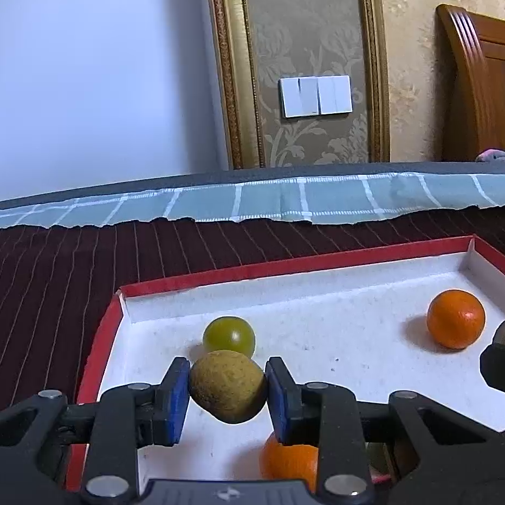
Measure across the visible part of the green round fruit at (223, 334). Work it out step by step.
Real span ≈ 3.3 cm
Edge pixels: (204, 331), (255, 339)
Span in pixels = √((255 - 204)² + (339 - 331)²) = 52 px
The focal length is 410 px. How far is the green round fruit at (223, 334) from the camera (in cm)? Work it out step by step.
Depth = focal length · real span / span in pixels = 410 · 3.3 / 52 = 26.0 cm
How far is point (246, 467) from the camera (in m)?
0.19
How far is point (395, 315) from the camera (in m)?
0.28
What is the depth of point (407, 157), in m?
1.00
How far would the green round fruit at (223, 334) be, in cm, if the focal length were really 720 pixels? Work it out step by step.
Depth = focal length · real span / span in pixels = 720 · 3.3 / 52 = 45.7 cm
